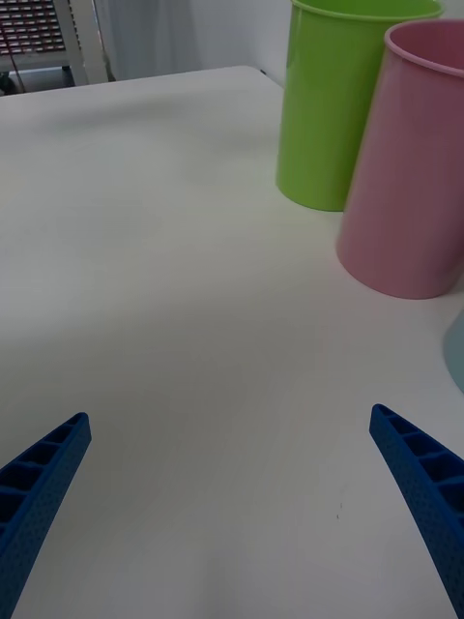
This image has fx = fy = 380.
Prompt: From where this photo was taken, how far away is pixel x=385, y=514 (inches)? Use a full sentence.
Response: Looking through the camera, pixel x=385, y=514 is about 10.7 inches away.

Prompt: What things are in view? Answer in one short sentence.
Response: A green container, a pink container and part of a pale blue object are on a white table, with blue gripper fingers in front and a metal grille in the background.

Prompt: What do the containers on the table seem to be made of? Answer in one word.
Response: Plastic

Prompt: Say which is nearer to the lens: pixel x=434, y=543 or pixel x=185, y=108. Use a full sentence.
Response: Between pixel x=434, y=543 and pixel x=185, y=108, the one that comes first in depth is pixel x=434, y=543.

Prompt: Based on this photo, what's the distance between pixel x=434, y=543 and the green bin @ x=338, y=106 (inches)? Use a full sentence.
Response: The distance from pixel x=434, y=543 to the green bin @ x=338, y=106 is 17.1 inches.

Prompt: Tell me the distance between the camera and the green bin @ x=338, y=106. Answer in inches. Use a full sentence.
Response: The green bin @ x=338, y=106 lies at roughly 16.6 inches from the camera.

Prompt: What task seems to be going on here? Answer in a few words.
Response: Possibly picking up or sorting cups

